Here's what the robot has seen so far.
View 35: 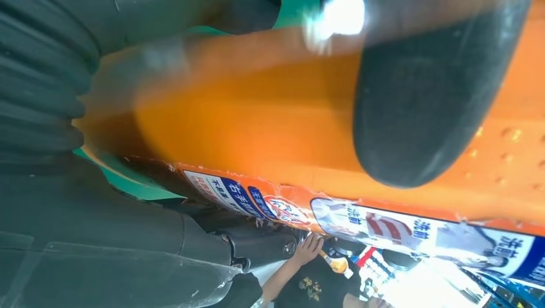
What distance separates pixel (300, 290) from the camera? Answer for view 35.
45.2 in
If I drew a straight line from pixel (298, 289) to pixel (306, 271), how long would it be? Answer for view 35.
3.2 in
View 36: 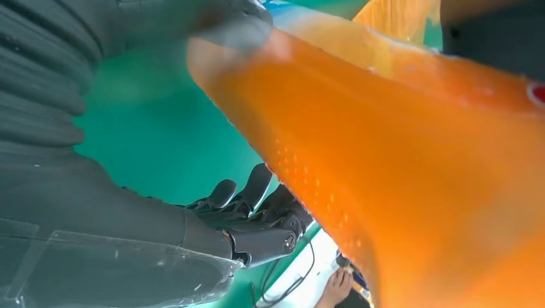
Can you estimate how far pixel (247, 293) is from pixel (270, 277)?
2.7 in
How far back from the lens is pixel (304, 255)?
28.5 in
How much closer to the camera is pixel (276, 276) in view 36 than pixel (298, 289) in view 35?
19.2 in
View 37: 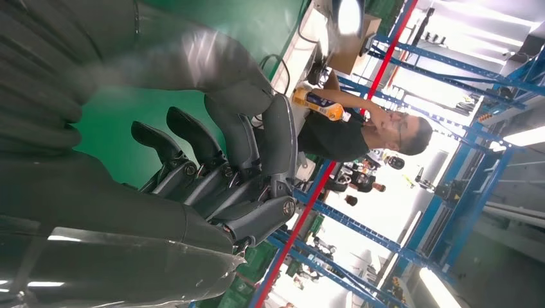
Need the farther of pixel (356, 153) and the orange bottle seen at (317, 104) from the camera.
pixel (356, 153)
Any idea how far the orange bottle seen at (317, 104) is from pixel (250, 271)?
76.2 in
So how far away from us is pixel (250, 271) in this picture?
96.5 in
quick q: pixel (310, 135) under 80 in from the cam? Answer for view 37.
yes
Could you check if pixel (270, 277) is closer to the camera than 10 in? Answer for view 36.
no
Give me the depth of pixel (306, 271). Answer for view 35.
47.0 in
